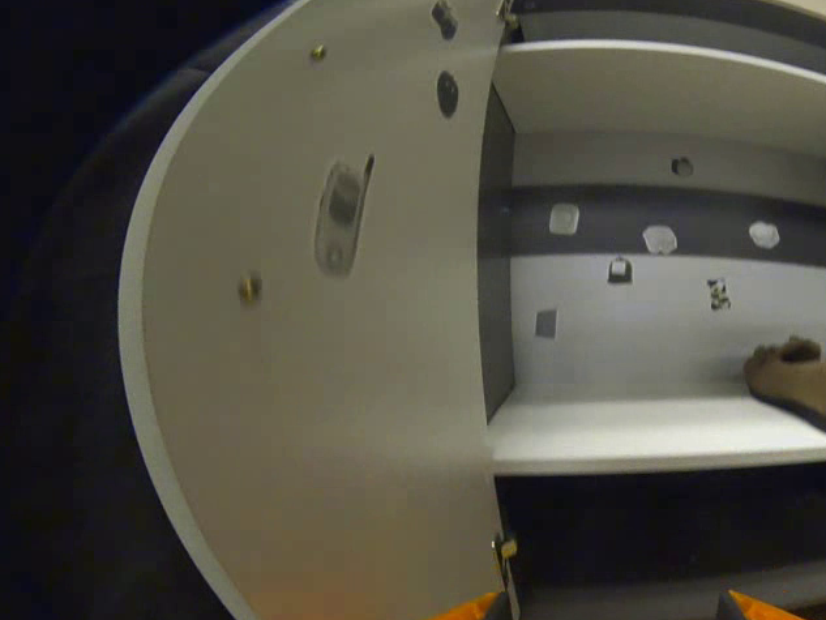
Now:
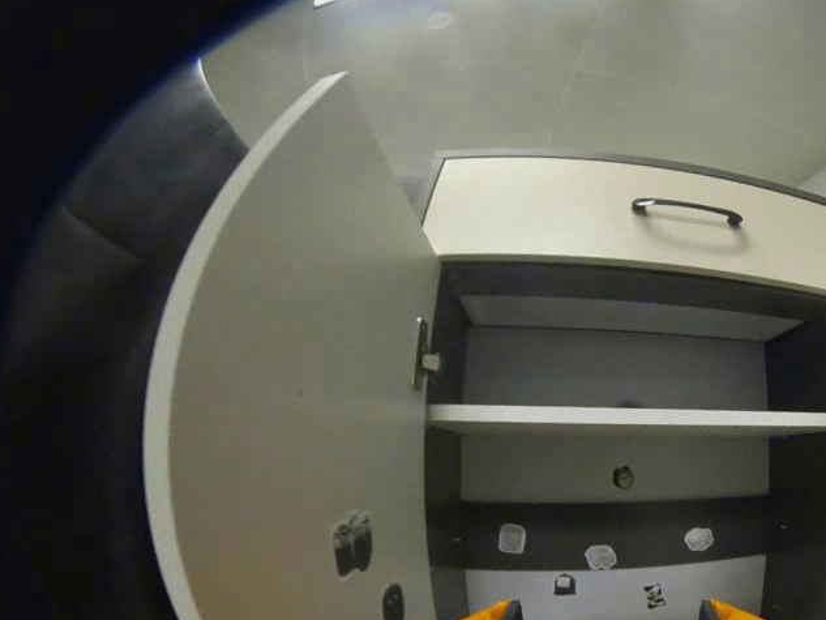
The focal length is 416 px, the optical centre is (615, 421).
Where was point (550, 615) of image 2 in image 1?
[603, 307]
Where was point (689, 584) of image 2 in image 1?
[757, 285]
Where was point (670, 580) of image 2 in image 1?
[735, 277]
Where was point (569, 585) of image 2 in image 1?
[625, 272]
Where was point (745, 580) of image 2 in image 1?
[815, 295]
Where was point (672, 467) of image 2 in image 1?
[733, 162]
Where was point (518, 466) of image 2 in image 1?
[574, 150]
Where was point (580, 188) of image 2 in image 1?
out of view
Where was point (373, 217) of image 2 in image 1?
out of view
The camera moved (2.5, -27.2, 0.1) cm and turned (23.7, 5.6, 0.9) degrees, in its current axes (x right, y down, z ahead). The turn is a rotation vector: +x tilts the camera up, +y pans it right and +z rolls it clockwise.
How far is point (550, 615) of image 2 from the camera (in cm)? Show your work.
Match in image 1: (603, 307)
Lens distortion: too large to triangulate
Estimated depth ≈ 57.2 cm
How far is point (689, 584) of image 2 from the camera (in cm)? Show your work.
Match in image 1: (757, 285)
Lens distortion: too large to triangulate
Estimated depth ≈ 60.8 cm
